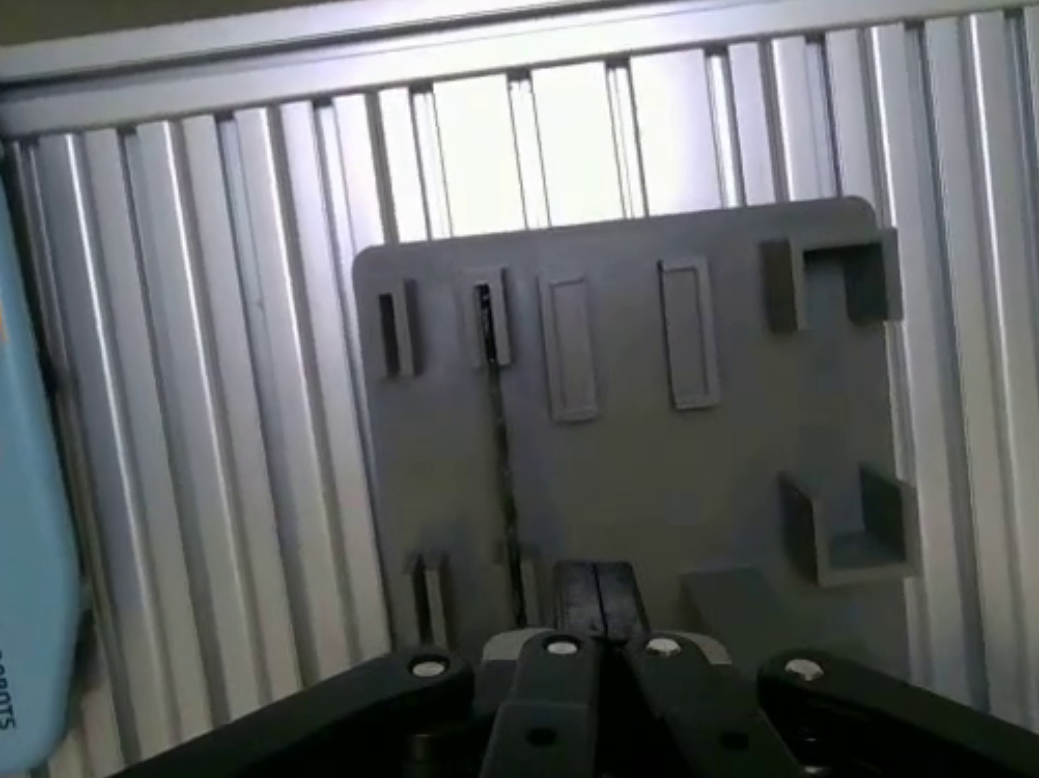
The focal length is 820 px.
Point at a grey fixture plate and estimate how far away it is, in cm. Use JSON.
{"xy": [691, 357], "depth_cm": 31.7}
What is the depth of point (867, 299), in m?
0.30
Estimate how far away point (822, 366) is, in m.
0.33
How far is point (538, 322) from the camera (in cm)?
32.2
